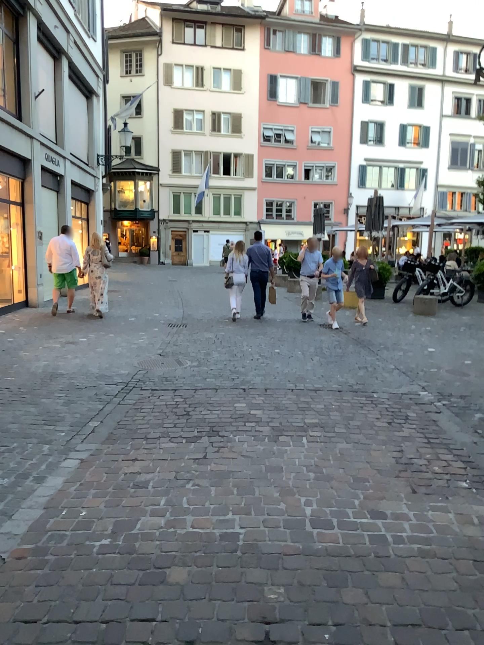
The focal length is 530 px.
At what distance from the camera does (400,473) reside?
322 cm

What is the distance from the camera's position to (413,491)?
298cm

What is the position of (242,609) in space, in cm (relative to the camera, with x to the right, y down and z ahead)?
(0, 110, 198)

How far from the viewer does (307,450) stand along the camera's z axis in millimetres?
3588

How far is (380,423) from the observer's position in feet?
13.8

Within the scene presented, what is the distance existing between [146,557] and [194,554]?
21cm

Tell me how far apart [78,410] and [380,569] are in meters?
3.01

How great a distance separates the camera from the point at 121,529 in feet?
8.47

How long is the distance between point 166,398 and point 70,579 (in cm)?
273

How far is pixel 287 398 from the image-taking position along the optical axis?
487 cm

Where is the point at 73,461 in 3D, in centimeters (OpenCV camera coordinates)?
(-109, 94, 344)

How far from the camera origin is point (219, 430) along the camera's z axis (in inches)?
159

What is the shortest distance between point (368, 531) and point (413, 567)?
0.31 metres

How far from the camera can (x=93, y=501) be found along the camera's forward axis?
9.47ft

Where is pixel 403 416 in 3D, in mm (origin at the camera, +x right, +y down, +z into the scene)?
(1349, 834, 4418)

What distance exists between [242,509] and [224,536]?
0.29 m

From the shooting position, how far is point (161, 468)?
130 inches
